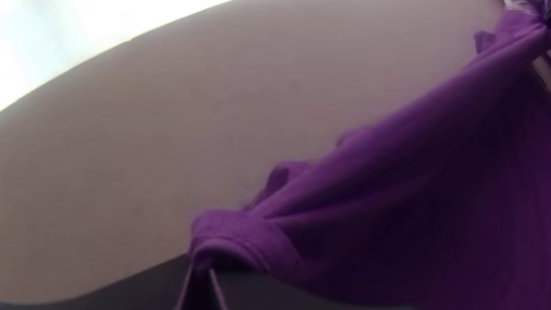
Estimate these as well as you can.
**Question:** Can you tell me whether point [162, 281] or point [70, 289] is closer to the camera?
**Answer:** point [162, 281]

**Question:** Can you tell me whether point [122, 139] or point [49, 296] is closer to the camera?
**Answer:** point [49, 296]

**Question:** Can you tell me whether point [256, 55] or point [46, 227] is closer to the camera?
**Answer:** point [46, 227]

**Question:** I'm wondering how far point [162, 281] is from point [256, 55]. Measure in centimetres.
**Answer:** 27.2

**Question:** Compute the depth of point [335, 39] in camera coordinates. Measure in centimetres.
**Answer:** 33.0

